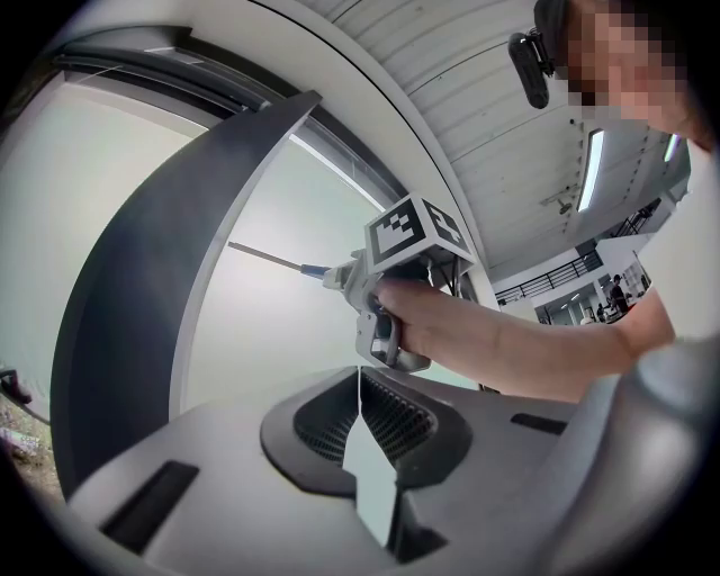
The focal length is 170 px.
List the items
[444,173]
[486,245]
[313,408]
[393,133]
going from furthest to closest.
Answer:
[486,245]
[444,173]
[393,133]
[313,408]

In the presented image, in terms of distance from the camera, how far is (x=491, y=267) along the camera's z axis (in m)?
2.912

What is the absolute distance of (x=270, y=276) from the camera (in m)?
0.269

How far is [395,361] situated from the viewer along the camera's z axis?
0.513 feet

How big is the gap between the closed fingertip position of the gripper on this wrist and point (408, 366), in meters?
0.074

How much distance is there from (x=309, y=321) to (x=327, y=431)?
232 millimetres

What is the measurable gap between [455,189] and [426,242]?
5.603 ft

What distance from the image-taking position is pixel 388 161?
41.21 inches

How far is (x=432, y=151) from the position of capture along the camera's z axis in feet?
3.400

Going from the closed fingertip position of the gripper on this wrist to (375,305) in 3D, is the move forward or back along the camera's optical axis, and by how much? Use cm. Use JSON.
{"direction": "forward", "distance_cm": 5.9}

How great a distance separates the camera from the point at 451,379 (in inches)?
26.97

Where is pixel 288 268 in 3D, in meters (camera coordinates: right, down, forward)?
(-0.127, -0.032, 0.301)

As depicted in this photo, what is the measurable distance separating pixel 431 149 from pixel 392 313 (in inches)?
57.73

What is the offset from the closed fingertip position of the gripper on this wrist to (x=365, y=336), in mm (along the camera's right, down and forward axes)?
(0, 0, 61)

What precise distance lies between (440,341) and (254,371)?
0.754 feet

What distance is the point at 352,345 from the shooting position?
0.342m

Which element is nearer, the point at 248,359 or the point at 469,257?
the point at 469,257

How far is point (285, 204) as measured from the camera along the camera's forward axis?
0.352m

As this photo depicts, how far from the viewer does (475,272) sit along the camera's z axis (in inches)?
86.62

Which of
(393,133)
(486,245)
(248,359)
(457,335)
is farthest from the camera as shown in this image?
(486,245)

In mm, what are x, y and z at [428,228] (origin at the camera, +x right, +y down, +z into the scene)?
(55, -44, 121)

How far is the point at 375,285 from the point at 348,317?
222 mm

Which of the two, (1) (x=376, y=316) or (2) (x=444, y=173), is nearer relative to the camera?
(1) (x=376, y=316)

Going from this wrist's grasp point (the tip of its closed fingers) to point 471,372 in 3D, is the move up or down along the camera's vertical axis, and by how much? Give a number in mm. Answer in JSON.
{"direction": "down", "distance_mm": 21}

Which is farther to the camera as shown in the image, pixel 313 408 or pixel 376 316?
pixel 376 316

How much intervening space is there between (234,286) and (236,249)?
0.065 meters

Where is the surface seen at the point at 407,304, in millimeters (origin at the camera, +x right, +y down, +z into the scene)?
(47, 17, 153)
